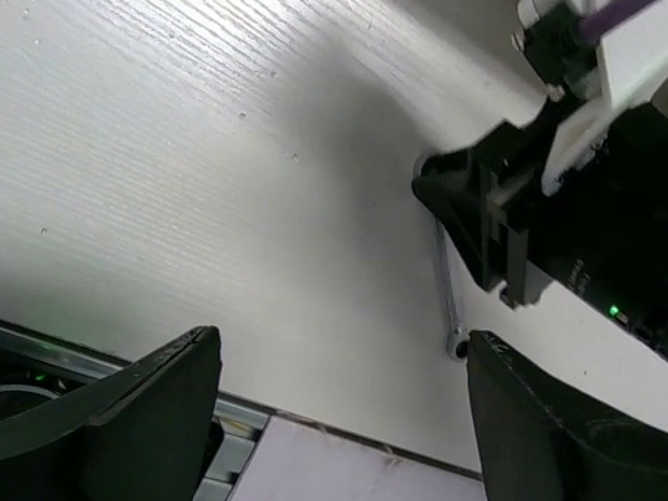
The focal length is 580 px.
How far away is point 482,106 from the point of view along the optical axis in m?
0.344

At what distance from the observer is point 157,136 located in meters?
0.282

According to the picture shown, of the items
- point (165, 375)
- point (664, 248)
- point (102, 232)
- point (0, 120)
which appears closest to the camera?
point (165, 375)

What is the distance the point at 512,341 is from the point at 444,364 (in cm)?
5.5

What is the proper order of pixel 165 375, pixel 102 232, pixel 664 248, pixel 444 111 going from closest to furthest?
pixel 165 375 → pixel 664 248 → pixel 102 232 → pixel 444 111

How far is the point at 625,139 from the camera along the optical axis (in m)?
0.213

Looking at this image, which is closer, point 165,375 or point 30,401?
point 165,375

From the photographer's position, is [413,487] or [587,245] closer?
[587,245]

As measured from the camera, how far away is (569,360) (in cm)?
42.2

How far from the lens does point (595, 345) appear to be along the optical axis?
429mm

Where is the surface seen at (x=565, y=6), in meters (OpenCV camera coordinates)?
(0.068, -0.072, 0.169)

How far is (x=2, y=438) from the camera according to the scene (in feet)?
0.257

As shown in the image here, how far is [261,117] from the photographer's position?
0.298 meters

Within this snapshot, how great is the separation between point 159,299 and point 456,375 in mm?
200

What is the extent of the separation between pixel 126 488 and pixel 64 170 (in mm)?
213

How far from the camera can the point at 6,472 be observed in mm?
63

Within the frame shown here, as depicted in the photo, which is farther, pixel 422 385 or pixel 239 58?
pixel 422 385

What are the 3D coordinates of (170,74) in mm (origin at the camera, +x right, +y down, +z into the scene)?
(-76, -82, 278)

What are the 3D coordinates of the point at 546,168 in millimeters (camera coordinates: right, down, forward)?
(77, -30, 208)

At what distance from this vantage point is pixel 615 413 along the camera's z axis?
0.288 ft

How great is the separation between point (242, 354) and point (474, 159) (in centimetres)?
17.2

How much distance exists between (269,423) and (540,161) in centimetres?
21.5

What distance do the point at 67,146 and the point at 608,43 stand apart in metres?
0.225
